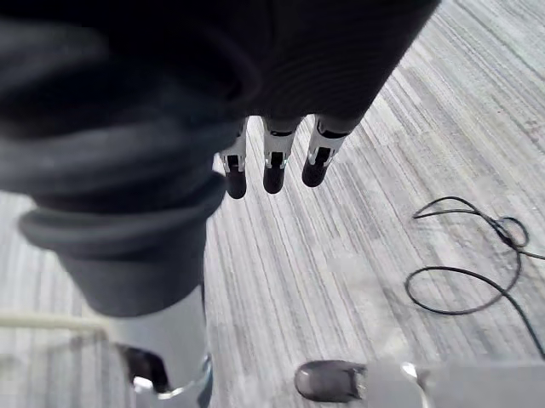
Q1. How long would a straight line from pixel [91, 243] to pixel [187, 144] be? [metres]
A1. 0.062

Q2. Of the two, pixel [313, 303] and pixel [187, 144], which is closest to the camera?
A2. pixel [187, 144]

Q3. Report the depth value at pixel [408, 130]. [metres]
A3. 0.672

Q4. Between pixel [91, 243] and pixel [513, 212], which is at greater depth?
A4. pixel [513, 212]

